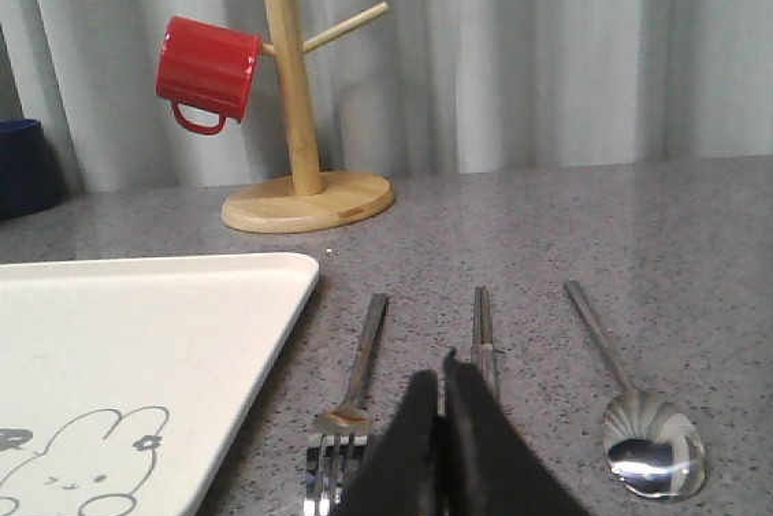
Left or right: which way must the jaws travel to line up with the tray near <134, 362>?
left
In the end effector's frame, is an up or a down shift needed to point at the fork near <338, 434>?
down
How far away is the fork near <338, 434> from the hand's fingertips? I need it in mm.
about 153 millimeters
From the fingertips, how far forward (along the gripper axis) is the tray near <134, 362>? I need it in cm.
about 20.9 centimeters
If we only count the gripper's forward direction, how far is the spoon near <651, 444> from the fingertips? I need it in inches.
about 4.5 inches
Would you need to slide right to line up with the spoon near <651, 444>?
yes
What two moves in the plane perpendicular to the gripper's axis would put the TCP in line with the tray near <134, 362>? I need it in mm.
160 millimeters left and 116 millimeters down
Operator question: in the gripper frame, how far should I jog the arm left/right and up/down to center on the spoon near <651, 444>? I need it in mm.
78 millimeters right and 93 millimeters down
